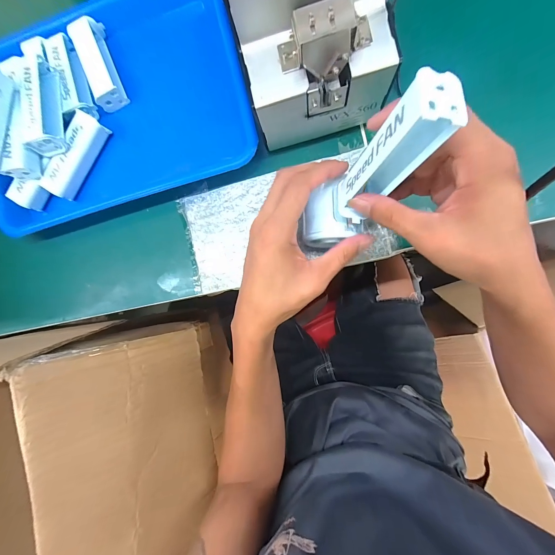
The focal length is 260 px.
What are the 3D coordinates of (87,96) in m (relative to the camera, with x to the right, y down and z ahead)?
(-0.228, -0.218, 0.309)

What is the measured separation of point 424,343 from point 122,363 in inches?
18.01

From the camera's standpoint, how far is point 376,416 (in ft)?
1.19

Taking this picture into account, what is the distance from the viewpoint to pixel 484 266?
0.17 m

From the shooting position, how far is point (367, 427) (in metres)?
0.35

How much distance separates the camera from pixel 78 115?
0.30 m

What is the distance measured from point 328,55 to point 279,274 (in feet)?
0.58

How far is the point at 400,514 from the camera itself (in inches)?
9.33

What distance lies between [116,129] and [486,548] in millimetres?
550

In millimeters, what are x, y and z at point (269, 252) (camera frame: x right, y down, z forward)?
(-6, -20, 207)

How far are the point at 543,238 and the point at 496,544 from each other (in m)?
0.70

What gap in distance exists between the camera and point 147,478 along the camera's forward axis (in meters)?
0.26

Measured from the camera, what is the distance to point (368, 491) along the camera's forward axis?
26.9cm

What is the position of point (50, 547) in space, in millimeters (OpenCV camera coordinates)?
(-184, 219, 208)

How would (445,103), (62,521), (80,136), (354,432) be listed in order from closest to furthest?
(445,103) → (62,521) → (80,136) → (354,432)

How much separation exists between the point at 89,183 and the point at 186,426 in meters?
0.33

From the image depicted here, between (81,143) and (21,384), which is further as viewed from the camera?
(81,143)

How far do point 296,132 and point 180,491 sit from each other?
16.31 inches

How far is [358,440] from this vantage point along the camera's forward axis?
34.8cm

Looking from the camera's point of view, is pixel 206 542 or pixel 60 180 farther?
pixel 60 180

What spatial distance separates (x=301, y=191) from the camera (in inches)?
7.88

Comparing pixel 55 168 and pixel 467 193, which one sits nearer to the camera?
pixel 467 193

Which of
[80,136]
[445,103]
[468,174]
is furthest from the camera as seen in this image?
[80,136]
